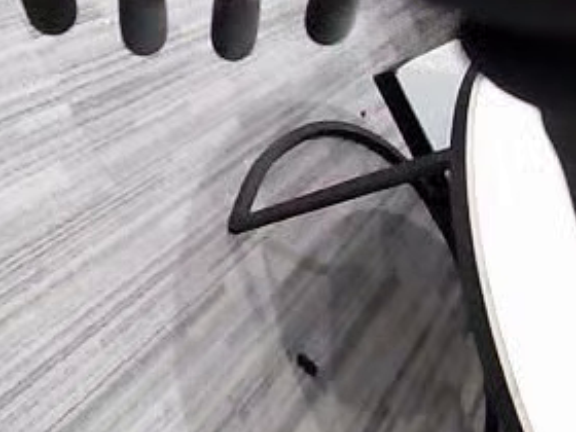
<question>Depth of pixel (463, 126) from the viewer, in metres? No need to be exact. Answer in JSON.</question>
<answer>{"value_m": 0.59}</answer>
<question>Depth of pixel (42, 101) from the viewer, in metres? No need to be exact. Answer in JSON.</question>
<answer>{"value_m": 0.62}</answer>
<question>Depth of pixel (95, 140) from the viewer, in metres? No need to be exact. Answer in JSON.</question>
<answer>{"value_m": 0.66}</answer>
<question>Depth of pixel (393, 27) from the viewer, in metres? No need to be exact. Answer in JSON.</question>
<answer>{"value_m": 1.27}</answer>
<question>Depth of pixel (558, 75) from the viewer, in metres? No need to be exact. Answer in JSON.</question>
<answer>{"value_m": 0.07}</answer>
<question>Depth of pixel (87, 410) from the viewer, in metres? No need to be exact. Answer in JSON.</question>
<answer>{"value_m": 0.58}</answer>
